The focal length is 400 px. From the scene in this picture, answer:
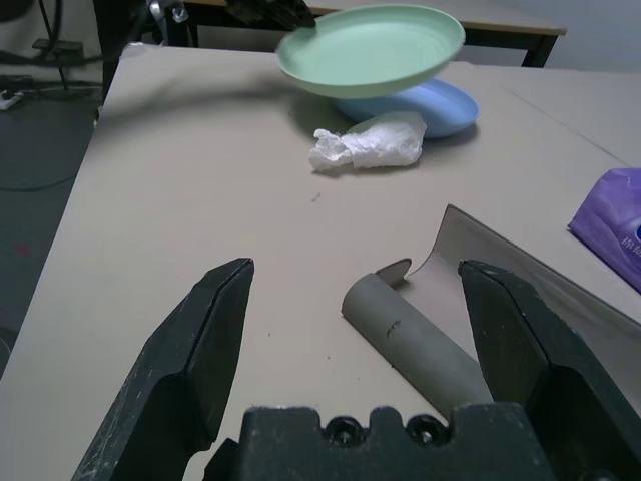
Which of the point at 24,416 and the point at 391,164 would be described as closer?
the point at 24,416

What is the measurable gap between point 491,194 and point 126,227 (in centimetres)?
31.1

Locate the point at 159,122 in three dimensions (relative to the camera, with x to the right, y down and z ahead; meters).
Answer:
(-0.152, -0.115, 0.387)

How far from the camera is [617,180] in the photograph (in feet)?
0.969

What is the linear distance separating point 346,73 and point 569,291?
0.301 metres

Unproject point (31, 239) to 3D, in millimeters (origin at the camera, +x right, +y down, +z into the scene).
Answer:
(-931, 1, 1290)

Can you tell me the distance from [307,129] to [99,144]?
20.0cm

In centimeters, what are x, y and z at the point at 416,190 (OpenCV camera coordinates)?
(9.1, -4.4, 35.4)

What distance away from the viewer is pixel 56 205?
1.437 m

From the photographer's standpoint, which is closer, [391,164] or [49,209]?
[391,164]

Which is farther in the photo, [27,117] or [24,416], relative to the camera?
[27,117]

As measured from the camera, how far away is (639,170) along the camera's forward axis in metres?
0.297

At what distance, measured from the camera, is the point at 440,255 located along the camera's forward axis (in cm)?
26.9

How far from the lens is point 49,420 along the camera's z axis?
166 millimetres

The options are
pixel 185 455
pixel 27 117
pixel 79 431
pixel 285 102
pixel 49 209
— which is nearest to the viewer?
pixel 185 455

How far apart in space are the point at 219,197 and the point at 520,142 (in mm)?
371

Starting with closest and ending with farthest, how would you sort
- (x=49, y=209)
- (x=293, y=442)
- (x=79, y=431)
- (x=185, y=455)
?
(x=293, y=442) < (x=185, y=455) < (x=79, y=431) < (x=49, y=209)

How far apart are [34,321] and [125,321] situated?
1.73 inches

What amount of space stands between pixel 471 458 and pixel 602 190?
325mm

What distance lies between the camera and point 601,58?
4.825 ft

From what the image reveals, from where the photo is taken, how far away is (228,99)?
0.454 meters

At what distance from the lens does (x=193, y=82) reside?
477 mm

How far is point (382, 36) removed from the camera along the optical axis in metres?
0.436
